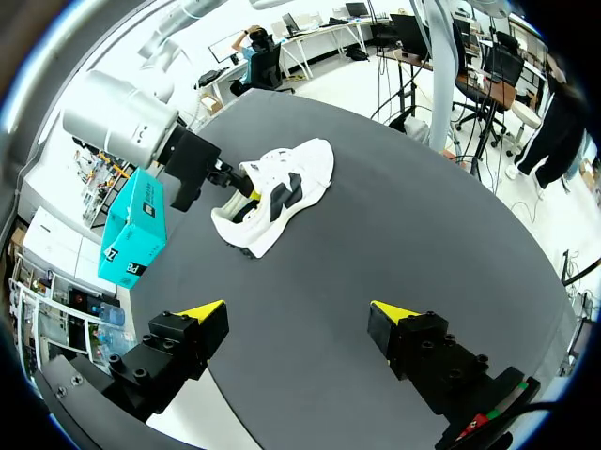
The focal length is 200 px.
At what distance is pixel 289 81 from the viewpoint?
2640 millimetres

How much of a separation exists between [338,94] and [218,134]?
6.267 ft

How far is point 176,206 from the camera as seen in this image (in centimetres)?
24.8

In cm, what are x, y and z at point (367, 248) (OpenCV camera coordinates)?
(11.3, 3.2, 31.3)

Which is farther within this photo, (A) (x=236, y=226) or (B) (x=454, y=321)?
(A) (x=236, y=226)

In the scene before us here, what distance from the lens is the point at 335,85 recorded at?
82.12 inches

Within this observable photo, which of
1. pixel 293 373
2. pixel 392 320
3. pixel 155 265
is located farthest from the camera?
pixel 155 265

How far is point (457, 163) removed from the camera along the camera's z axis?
72.6cm

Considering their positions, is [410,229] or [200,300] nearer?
[410,229]

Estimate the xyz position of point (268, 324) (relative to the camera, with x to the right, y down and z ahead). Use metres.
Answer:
(-0.053, 0.165, 0.313)

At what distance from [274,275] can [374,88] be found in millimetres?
2482

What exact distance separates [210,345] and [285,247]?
0.291 m

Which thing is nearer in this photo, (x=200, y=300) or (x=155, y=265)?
(x=200, y=300)

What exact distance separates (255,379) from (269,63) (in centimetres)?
258.9

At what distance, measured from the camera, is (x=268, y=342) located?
0.298 meters

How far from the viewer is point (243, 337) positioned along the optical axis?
1.037 feet

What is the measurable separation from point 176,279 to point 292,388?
0.392 metres

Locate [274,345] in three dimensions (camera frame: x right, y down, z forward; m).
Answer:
(-0.041, 0.195, 0.292)

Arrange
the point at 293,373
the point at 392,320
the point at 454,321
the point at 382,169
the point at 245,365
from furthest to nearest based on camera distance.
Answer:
the point at 382,169
the point at 245,365
the point at 293,373
the point at 454,321
the point at 392,320

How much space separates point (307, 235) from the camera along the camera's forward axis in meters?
0.363

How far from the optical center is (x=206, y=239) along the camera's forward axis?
460mm

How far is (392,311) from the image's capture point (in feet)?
0.280

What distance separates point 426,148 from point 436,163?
0.160 feet
